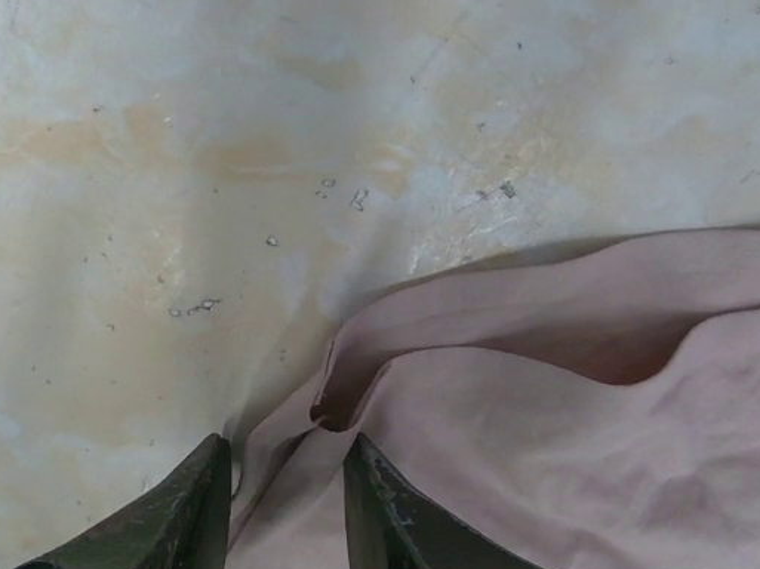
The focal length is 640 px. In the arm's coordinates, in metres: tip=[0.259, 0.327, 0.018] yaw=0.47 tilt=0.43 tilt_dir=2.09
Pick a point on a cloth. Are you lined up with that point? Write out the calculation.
Cloth: at (651, 403)
Where the gripper would land: (287, 445)
Offset right in the image ~ 0.080 m
Offset up in the image ~ 0.014 m
Image right, in the arm's axes = (cos(yaw), sin(yaw)) = (cos(0.47), sin(0.47)) = (0.892, 0.453)
Image up, in the arm's axes = (-sin(yaw), cos(yaw)) = (-0.453, 0.892)
Move = offset right * image right + offset up * image up = 0.080 * (0.892, 0.453) + 0.014 * (-0.453, 0.892) = (0.065, 0.049) m
Target = tip + move = (0.259, 0.327) + (0.065, 0.049) = (0.324, 0.376) m
Distance to move = sqrt(0.065**2 + 0.049**2) = 0.081 m
Lined up (within 0.02 m)? 0.081 >= 0.02, so no
